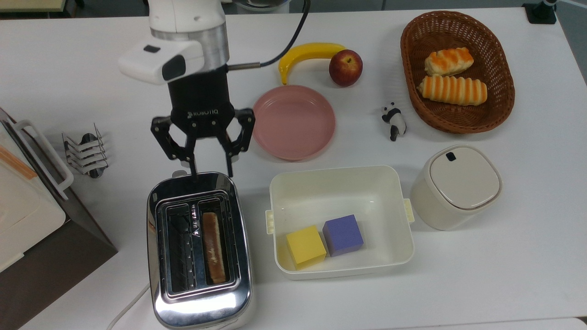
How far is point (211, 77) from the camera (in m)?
0.494
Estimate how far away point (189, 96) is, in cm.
49.9
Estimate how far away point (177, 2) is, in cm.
43.2
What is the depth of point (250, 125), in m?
0.564
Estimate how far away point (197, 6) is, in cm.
44.1
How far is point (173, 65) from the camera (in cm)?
44.4
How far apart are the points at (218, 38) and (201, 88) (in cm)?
6.3
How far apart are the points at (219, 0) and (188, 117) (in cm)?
15.5
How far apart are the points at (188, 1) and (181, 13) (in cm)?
1.5
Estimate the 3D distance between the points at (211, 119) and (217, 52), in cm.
9.8
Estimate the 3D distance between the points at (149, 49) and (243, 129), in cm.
16.6
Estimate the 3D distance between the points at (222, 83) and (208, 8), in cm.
9.3
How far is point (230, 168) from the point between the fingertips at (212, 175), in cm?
3.4
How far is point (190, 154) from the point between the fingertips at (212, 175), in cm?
5.7
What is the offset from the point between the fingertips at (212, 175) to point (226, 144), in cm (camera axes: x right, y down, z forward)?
2.7, -4.5, -4.2
